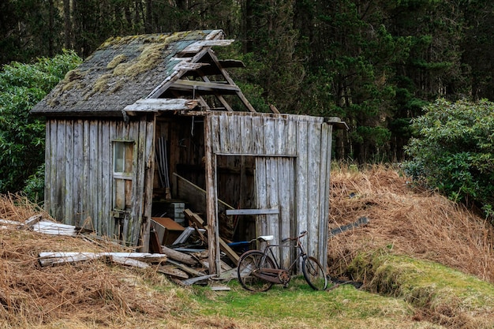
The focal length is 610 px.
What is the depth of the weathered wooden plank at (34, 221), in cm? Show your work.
Edges: (25, 226), (42, 214)
Physical size ≈ 37.4 cm
Size in the image = √((42 − 25)² + (226 − 214)²) = 21 px
Depth = focal length × physical size ÷ size in the image = 610 × 37.4 ÷ 21 = 1086.4 cm
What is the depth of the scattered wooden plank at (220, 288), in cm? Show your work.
Edges: (210, 288), (230, 288)
Physical size ≈ 33.9 cm
Size in the image = 230 − 210 = 20 px
Depth = focal length × physical size ÷ size in the image = 610 × 33.9 ÷ 20 = 1034.0 cm
